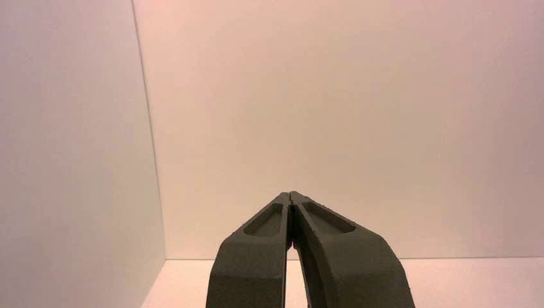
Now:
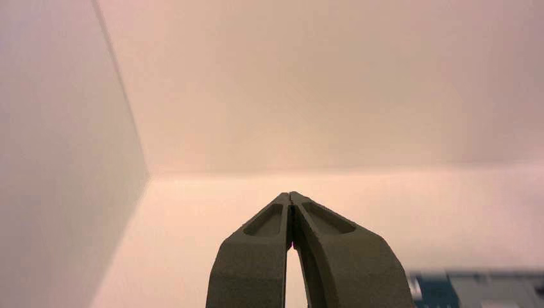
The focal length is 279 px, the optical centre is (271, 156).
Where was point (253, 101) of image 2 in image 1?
[271, 195]
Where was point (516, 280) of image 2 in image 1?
out of view
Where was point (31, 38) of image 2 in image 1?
[101, 140]
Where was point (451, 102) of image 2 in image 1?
[456, 200]
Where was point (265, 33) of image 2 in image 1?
[284, 138]
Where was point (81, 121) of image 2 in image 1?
[120, 207]
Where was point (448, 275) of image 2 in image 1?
out of view
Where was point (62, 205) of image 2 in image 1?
[88, 286]
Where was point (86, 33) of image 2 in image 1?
[139, 136]
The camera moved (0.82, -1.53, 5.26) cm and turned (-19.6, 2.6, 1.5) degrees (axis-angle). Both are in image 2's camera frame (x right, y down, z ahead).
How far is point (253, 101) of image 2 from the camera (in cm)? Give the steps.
Same point in image 1: (271, 195)
Lens distortion: small
Corrected for the turn = (271, 195) rotated by (19.6, -2.6, -1.5) degrees = (258, 99)
Shift in x = 258 - 253 = 5 px, too small to triangulate
Depth by eye ≈ 58.8 cm
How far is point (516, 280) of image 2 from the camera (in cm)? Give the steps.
Same point in image 1: out of view, so can't triangulate
Depth by eye ≈ 38.1 cm
